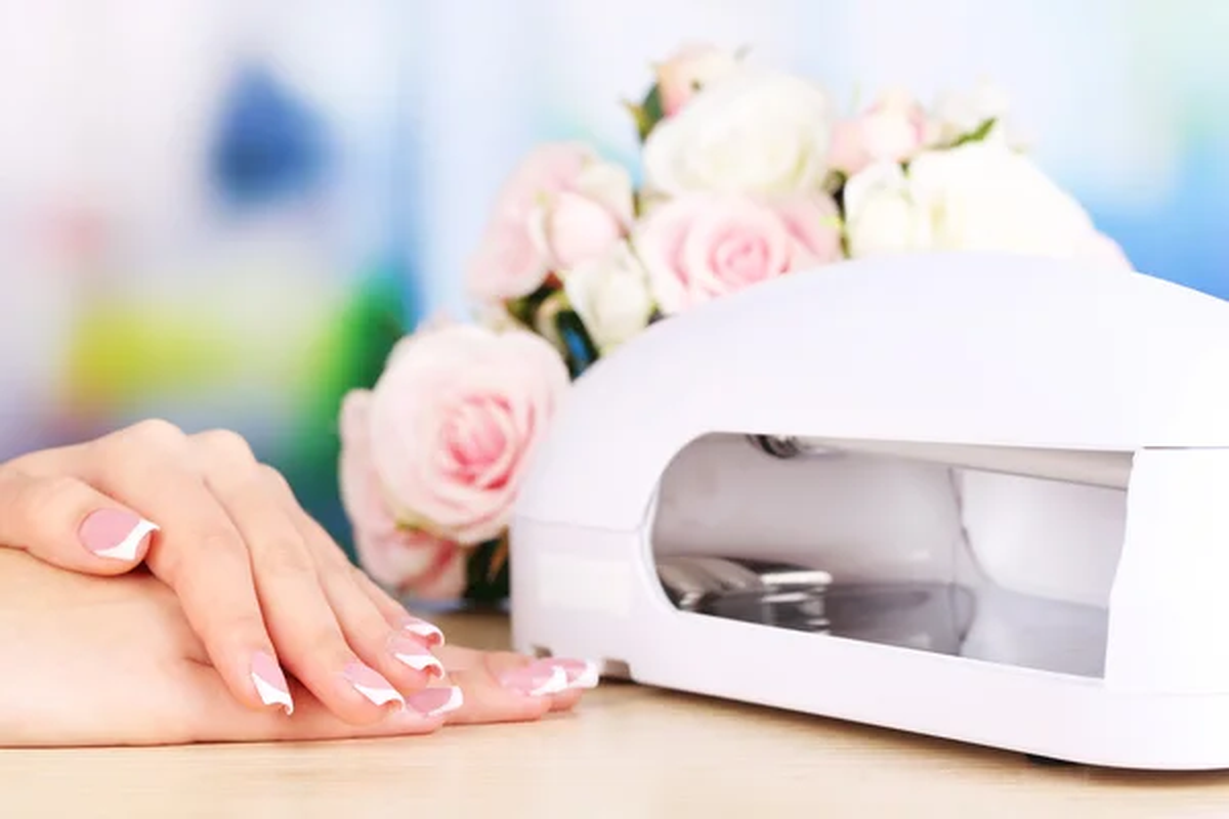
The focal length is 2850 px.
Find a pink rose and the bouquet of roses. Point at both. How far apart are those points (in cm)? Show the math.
Pink rose: at (461, 426), depth: about 95.6 cm
Bouquet of roses: at (660, 261), depth: about 93.5 cm
Offset in the image plane: about 8.6 cm
Depth offset = 95.6 - 93.5 = 2.1 cm
Distance = sqrt(offset in the image plane^2 + depth offset^2) = sqrt(8.6^2 + 2.1^2) = 8.9 cm
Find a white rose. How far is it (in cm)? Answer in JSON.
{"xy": [965, 205], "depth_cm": 91.3}
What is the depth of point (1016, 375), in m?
0.734
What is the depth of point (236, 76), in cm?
119.0
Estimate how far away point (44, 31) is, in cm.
118.3
